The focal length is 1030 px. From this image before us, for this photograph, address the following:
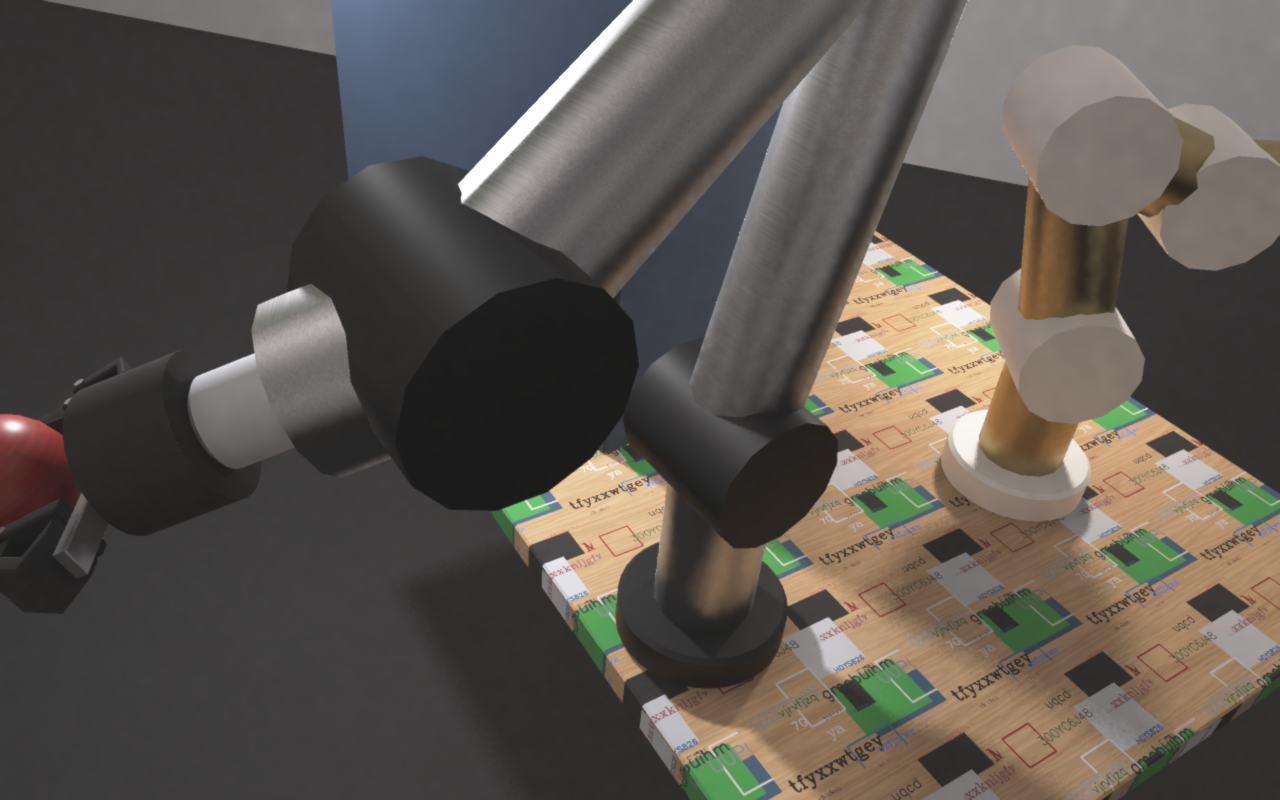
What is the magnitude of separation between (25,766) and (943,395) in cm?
131.6

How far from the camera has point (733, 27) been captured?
432 millimetres

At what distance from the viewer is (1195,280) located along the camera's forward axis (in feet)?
9.26

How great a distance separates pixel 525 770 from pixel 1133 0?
2.64 metres

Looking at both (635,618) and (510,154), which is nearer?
(510,154)

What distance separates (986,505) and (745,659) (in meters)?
0.33

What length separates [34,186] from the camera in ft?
8.99

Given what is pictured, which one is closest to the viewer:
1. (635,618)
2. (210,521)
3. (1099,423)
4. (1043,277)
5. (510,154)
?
(510,154)

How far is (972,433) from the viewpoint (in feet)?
3.36

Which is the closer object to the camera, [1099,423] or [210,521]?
[1099,423]

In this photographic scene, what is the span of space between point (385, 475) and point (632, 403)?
51.57 inches

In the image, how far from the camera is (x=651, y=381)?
2.373 ft

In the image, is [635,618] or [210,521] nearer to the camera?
[635,618]

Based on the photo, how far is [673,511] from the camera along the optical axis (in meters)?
0.75

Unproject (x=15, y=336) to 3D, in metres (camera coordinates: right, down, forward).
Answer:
(-1.334, -0.136, 2.204)

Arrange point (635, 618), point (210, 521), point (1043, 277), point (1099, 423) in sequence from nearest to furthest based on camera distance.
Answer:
point (635, 618) → point (1043, 277) → point (1099, 423) → point (210, 521)

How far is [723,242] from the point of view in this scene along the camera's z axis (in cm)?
97.3

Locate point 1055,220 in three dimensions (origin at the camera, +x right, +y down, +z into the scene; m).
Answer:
(0.334, -0.144, 0.830)

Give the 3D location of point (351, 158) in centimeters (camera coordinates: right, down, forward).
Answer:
(-32.3, -27.1, 115.6)

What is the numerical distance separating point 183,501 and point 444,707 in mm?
1205

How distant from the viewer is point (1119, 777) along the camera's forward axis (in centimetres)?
76.2

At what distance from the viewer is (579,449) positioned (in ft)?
1.40

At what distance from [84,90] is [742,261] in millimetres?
3316
